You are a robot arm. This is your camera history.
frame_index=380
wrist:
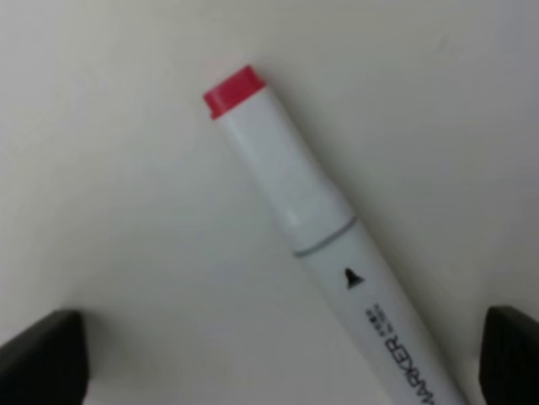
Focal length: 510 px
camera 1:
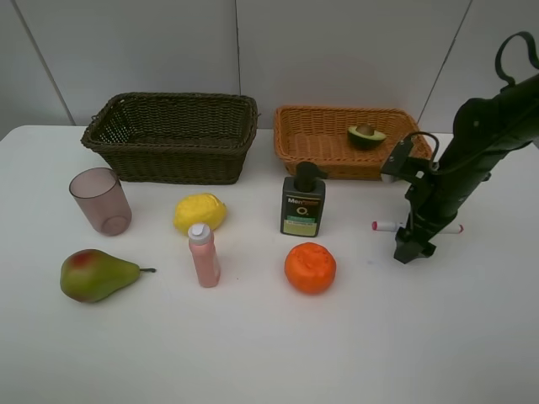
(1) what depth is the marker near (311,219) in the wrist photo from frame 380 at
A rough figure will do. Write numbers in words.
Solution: One hundred two millimetres
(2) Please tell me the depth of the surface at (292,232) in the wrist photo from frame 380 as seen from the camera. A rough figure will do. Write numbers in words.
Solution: One hundred two millimetres
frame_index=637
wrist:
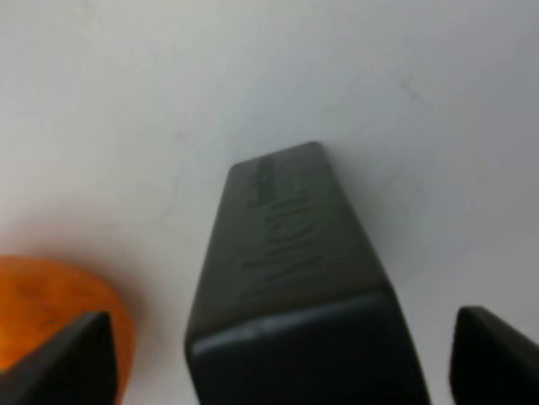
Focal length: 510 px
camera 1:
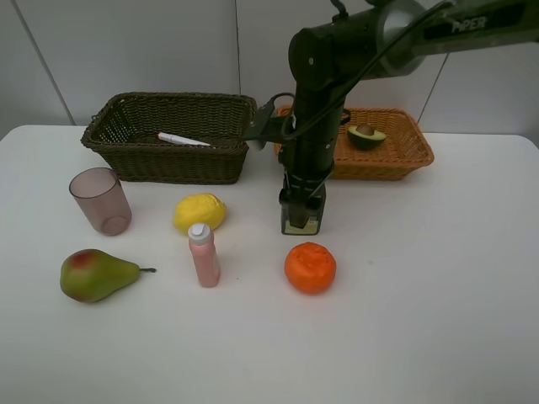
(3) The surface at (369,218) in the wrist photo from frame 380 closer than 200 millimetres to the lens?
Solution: Yes
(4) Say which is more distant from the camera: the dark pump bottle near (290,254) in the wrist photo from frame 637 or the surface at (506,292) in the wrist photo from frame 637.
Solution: The surface at (506,292) in the wrist photo from frame 637
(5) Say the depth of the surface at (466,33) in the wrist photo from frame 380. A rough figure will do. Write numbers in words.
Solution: One hundred eight millimetres
